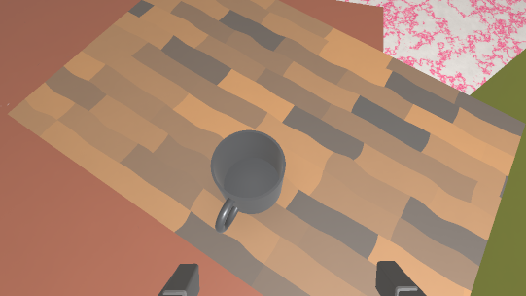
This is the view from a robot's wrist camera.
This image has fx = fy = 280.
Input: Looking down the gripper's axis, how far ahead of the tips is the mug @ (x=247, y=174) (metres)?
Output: That'd be 0.277 metres.
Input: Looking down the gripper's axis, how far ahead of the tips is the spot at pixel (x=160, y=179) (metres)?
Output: That'd be 0.277 metres.
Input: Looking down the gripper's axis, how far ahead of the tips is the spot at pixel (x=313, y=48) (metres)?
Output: That'd be 0.398 metres.
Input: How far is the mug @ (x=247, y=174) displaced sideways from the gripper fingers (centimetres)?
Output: Estimate: 3.9 centimetres left.
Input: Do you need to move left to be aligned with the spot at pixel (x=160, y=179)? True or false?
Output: true
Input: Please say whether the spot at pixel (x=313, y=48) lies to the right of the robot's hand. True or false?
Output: true
